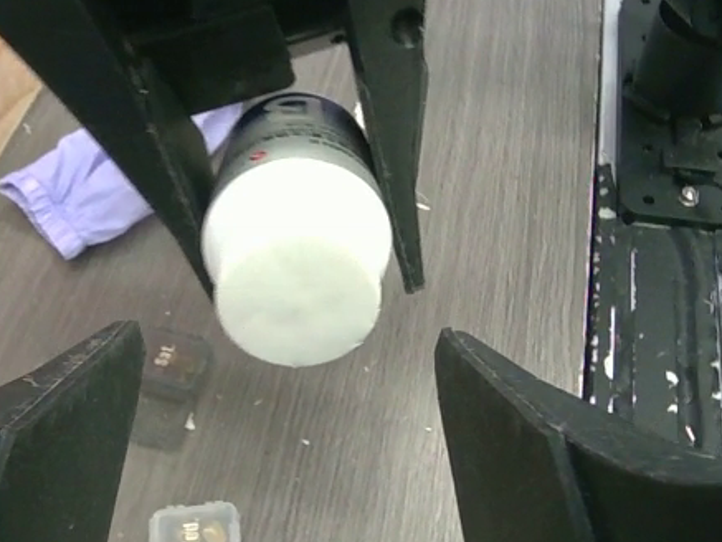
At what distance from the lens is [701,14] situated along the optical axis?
32.3 cm

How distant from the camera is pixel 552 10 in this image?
0.49 m

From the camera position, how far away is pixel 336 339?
155mm

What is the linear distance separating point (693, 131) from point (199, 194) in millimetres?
328

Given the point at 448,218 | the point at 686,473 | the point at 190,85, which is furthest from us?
the point at 448,218

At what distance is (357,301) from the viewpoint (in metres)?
0.15

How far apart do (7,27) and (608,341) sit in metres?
0.31

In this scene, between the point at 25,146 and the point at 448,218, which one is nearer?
the point at 448,218

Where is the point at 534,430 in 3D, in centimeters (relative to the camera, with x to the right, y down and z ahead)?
(2.4, 2.3, 9.5)

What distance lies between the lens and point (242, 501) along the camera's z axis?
1.010 ft

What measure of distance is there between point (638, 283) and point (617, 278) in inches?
0.42

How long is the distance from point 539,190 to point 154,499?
277 mm

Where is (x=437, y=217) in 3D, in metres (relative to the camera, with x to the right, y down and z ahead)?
(0.044, -0.032, 0.393)

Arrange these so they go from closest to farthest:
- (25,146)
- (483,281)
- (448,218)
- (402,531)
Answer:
1. (402,531)
2. (483,281)
3. (448,218)
4. (25,146)

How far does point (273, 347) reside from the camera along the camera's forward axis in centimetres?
15.5

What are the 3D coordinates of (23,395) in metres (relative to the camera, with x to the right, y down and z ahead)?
(-0.051, 0.019, 0.093)

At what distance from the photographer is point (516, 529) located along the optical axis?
102 mm

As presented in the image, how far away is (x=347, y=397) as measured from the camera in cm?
33.4

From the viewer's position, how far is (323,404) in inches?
13.10

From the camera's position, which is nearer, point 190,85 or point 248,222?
point 248,222

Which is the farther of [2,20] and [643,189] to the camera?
[643,189]

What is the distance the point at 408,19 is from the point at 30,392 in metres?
0.12
